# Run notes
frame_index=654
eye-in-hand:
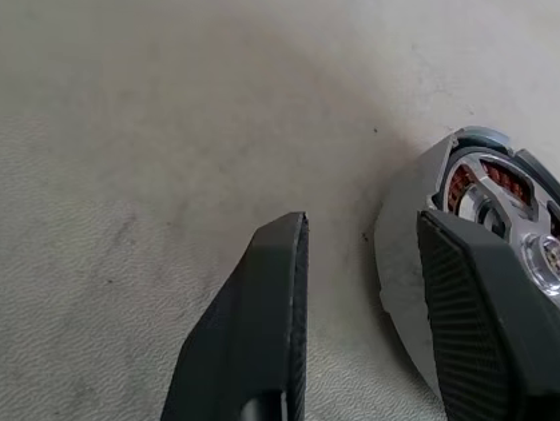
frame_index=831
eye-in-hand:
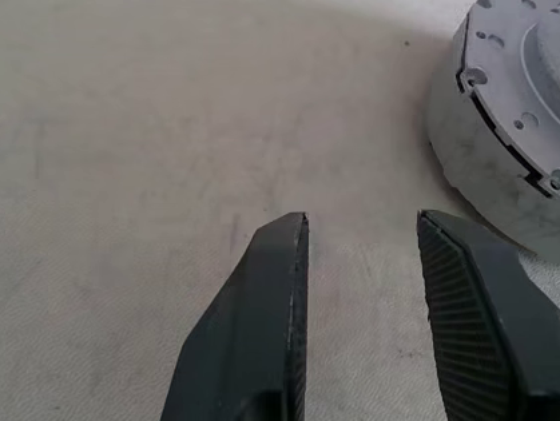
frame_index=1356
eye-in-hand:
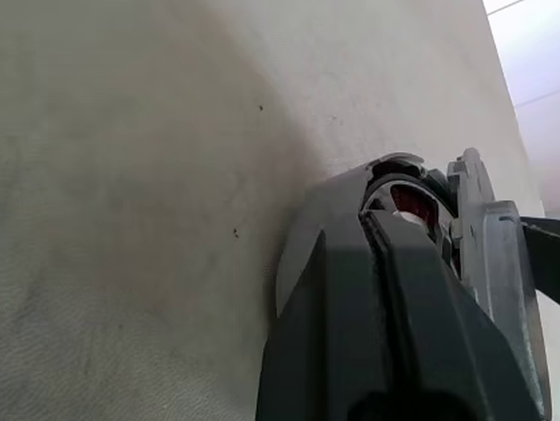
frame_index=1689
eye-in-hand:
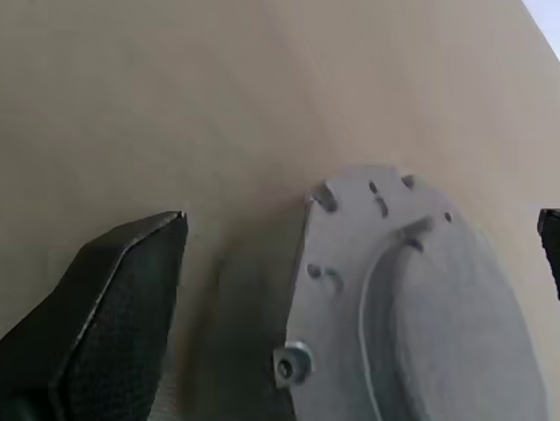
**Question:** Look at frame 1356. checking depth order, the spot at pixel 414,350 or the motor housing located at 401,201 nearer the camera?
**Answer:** spot at pixel 414,350

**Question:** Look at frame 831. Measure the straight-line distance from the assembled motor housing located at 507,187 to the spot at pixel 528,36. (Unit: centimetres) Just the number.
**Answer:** 4.9

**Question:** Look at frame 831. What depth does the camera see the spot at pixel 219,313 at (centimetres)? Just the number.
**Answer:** 7.0

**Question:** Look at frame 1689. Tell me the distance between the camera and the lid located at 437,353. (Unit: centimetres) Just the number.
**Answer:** 11.0

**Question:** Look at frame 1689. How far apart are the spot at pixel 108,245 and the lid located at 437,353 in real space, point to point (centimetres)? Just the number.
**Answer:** 7.1

